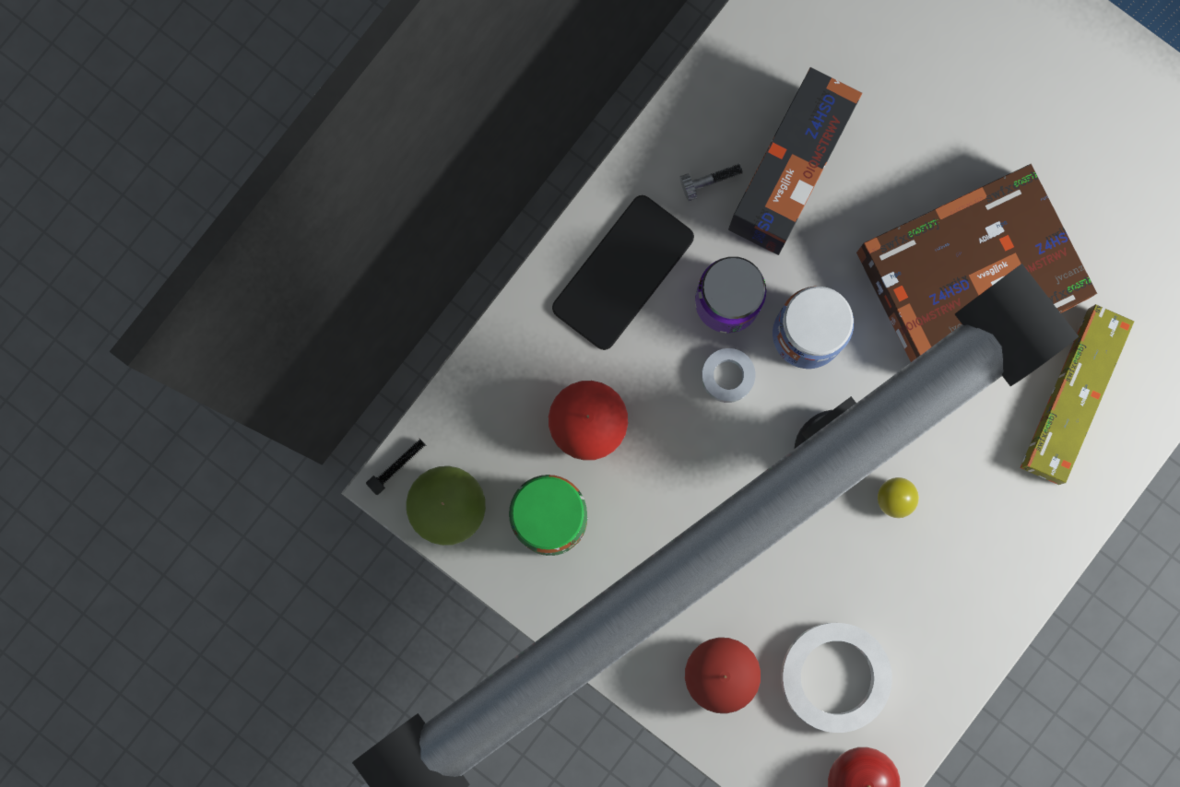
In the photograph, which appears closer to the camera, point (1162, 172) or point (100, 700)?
point (1162, 172)

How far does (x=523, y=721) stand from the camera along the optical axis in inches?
59.37

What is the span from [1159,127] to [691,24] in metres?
0.947

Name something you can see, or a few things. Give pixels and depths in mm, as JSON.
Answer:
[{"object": "jar", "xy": [730, 294], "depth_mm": 2041}]

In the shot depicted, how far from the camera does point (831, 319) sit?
2.026 m

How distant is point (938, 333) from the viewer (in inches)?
81.54

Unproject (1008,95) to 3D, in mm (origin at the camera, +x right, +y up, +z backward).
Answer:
(451, 322, -2159)

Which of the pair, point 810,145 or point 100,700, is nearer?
point 810,145

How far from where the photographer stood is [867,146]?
2.153 metres

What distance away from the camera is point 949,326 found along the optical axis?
207.2 cm

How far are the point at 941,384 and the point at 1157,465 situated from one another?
74.3 cm

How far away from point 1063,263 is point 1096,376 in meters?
0.124

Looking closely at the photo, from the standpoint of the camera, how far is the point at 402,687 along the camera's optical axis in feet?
9.321

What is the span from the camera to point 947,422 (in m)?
2.122

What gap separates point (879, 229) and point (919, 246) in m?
0.075

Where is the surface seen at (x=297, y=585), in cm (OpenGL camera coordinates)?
(-41.8, -27.4, -285.6)

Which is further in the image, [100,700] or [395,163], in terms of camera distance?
[100,700]

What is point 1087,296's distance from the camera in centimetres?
207.5
